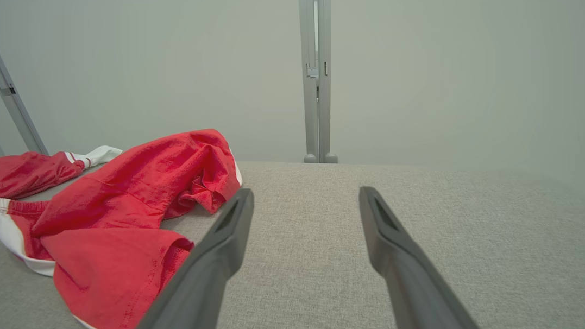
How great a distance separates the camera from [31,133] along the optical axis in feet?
2.881

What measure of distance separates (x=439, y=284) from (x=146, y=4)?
32.46 inches

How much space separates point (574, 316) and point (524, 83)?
58.7 cm

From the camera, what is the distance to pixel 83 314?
20.6cm

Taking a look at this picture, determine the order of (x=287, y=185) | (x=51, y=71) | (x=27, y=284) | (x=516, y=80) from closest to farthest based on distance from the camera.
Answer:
1. (x=27, y=284)
2. (x=287, y=185)
3. (x=516, y=80)
4. (x=51, y=71)

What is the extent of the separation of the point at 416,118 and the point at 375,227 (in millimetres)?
668

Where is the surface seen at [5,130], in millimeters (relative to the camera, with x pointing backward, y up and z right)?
(-816, 108, -906)

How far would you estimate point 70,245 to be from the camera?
0.243 metres

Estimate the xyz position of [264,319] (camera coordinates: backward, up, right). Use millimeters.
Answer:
(-204, -122, -22)

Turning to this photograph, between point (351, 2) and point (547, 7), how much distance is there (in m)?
0.396

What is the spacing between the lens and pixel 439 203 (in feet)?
1.080

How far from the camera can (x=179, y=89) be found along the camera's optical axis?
2.436 feet

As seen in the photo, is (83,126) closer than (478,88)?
No

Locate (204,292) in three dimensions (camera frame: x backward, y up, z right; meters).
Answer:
(-0.068, -0.033, -0.023)

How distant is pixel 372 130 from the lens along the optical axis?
0.711 metres

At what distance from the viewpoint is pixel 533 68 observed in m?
0.573

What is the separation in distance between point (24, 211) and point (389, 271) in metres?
0.413

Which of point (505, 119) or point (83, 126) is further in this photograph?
point (83, 126)

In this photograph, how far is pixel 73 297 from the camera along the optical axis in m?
0.219

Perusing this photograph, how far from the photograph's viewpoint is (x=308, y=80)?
0.680 meters

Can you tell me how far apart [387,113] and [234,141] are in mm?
430

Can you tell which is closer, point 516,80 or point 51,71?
point 516,80

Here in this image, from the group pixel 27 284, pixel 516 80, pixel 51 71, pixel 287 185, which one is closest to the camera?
pixel 27 284
